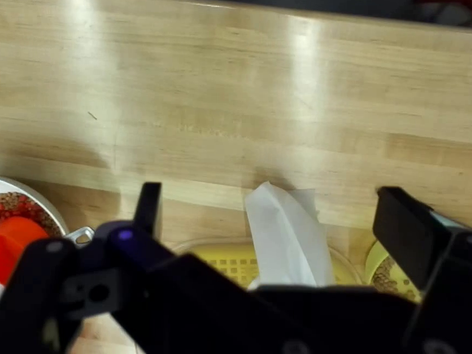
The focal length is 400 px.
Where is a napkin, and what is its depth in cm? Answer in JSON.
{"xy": [285, 235], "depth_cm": 36.6}
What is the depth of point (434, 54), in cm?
35.8
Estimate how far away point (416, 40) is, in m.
0.356
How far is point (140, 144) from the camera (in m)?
0.414
